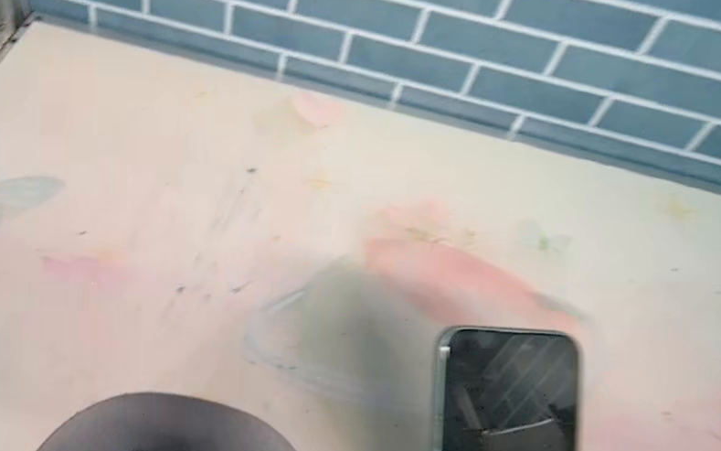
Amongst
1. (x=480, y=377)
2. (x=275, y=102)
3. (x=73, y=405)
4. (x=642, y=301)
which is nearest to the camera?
(x=480, y=377)

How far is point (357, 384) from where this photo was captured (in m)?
0.445

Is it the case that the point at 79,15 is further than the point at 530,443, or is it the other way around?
the point at 79,15

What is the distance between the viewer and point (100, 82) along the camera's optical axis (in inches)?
22.20

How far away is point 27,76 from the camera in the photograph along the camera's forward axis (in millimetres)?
547

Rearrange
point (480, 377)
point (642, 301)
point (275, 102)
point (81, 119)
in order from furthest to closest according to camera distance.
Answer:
1. point (275, 102)
2. point (642, 301)
3. point (81, 119)
4. point (480, 377)

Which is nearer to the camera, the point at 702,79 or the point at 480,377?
the point at 480,377

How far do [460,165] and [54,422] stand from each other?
41.4 cm

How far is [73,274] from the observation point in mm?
433

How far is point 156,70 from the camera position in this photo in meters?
0.594

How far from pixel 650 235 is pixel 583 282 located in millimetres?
97

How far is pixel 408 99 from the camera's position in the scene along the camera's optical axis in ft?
2.239

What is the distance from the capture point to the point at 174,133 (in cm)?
54.8

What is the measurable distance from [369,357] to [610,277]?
231mm

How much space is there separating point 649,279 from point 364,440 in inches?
11.65

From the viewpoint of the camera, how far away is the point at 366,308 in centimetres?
48.7

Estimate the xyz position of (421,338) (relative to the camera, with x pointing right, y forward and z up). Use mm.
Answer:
(40, 483, -79)

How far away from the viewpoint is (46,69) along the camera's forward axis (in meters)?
0.557

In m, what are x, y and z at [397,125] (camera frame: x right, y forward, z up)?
(0.030, 0.629, 0.091)

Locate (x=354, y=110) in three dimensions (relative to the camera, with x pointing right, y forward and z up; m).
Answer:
(-0.012, 0.627, 0.106)

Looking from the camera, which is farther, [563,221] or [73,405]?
[563,221]

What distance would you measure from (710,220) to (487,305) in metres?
0.257

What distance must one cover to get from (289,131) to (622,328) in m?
0.314
